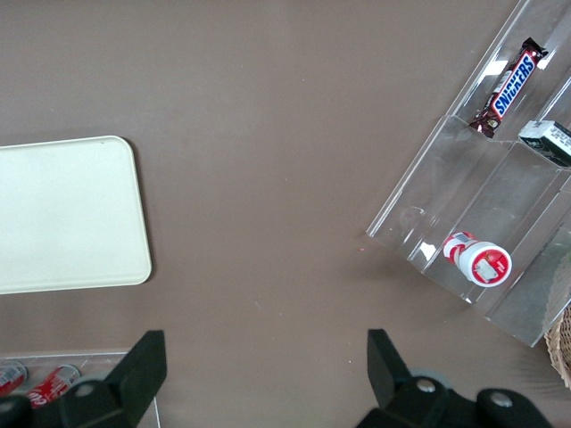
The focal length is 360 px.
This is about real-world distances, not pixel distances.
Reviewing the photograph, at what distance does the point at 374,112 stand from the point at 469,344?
432 millimetres

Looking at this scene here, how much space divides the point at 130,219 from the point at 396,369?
594mm

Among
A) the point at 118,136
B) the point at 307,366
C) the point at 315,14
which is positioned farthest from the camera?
the point at 307,366

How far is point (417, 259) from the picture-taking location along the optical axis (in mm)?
594

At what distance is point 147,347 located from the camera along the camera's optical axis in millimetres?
129

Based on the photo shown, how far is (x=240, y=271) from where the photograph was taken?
0.62 meters

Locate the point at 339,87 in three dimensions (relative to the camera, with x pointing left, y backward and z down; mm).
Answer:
(-77, -560, -196)

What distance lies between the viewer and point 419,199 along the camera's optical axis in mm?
579

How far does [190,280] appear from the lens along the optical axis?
0.63m

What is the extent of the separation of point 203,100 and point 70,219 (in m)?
0.32

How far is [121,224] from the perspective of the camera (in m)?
0.62

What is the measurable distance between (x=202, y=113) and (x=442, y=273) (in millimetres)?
474

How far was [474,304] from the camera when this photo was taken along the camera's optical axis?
584 millimetres

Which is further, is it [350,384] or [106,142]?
[350,384]

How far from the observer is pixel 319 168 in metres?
0.58

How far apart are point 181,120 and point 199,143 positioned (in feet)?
0.15

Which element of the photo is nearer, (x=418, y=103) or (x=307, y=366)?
(x=418, y=103)

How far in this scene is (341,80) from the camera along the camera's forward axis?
55.8 cm

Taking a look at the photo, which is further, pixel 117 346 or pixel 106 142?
pixel 117 346

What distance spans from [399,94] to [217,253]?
0.40 metres

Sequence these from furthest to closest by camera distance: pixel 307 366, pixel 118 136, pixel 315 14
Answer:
pixel 307 366 → pixel 118 136 → pixel 315 14

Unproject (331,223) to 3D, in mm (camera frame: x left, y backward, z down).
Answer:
(-68, -597, 20)

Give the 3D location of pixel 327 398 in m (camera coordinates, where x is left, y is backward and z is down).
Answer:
(-0.068, -0.654, 0.344)
